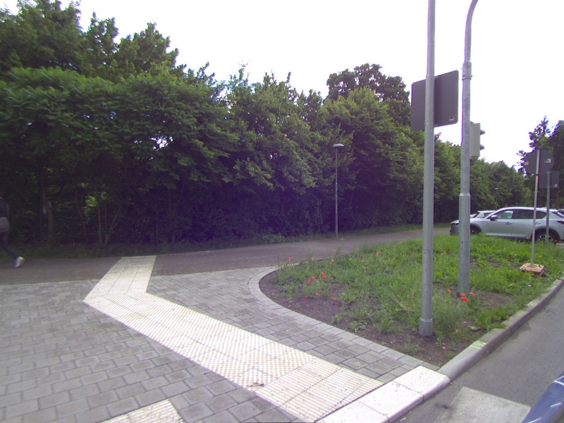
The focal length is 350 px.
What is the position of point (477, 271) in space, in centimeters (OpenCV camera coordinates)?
(443, 131, 790)

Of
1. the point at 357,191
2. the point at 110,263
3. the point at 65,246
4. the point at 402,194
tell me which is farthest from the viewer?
the point at 402,194

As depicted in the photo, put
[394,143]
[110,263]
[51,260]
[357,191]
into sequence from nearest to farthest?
[110,263], [51,260], [394,143], [357,191]

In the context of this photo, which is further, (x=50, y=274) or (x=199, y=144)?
(x=199, y=144)

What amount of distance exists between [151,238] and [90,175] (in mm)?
2772

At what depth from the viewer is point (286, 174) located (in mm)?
11995

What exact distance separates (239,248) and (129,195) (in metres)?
3.99

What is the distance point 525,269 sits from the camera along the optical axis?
8.29 metres

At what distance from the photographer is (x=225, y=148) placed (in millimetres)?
11141

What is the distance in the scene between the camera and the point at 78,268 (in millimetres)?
7958

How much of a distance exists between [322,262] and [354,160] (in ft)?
41.3

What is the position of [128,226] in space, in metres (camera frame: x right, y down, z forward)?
(-5.37, 0.49, 12.31)

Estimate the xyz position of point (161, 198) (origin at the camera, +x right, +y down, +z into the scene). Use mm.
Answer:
(-4255, -435, 12407)

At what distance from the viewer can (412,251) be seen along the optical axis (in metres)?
10.6

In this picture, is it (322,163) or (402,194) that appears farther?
(402,194)

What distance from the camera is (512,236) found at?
42.4 feet

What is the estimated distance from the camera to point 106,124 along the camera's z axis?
9582mm

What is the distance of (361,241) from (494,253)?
435 cm

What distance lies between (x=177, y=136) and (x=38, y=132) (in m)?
3.99

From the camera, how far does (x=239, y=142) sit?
1219 cm

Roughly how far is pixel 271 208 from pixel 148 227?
5.19 metres

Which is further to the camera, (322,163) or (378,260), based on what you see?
(322,163)

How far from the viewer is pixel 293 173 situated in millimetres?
12235
